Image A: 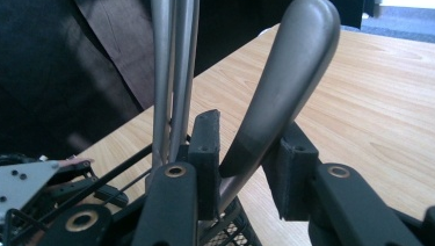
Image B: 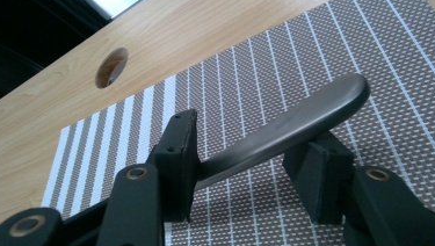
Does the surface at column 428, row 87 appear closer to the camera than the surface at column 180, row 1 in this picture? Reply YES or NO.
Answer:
YES
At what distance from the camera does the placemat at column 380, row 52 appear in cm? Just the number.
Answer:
11.5
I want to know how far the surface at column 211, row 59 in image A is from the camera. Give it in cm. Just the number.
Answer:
135.5
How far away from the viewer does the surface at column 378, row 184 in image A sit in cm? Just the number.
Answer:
23.0
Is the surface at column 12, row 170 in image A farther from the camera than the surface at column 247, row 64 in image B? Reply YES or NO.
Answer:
YES
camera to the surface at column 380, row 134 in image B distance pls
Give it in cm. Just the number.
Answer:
10.2
